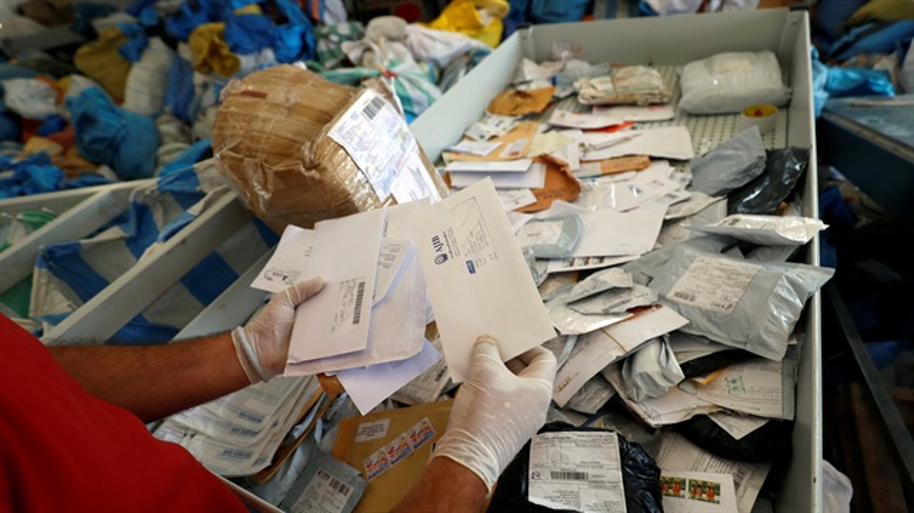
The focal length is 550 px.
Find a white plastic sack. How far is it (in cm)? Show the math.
Position in the image: (730, 293)
Edge pixels: (623, 265), (801, 312)
Span in the image = √((801 - 623)² + (312 - 265)²) = 184 px
True span ≈ 28.3 cm
Distance from the camera = focal length × true span / span in the image = 550 × 28.3 / 184 = 84.6 cm
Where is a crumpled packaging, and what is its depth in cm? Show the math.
Position in the image: (294, 147)
Edge pixels: (223, 96), (377, 207)
Span in the image = √((377 - 223)² + (207 - 96)²) = 190 px
True span ≈ 33.2 cm
Distance from the camera = focal length × true span / span in the image = 550 × 33.2 / 190 = 96.1 cm
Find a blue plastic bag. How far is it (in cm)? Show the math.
Position in the image: (113, 135)
Edge pixels: (69, 97), (153, 170)
Span in the image = √((153 - 69)² + (170 - 97)²) = 111 px
True span ≈ 39.0 cm
Distance from the camera = focal length × true span / span in the image = 550 × 39.0 / 111 = 193.2 cm
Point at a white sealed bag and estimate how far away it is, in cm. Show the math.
Position in the image: (731, 83)
Edge pixels: (681, 87), (780, 77)
Span in the image = √((780 - 681)² + (87 - 77)²) = 100 px
True span ≈ 26.2 cm
Distance from the camera = focal length × true span / span in the image = 550 × 26.2 / 100 = 144.1 cm
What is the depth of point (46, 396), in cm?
59.1
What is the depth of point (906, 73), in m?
1.695
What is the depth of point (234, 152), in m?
0.955
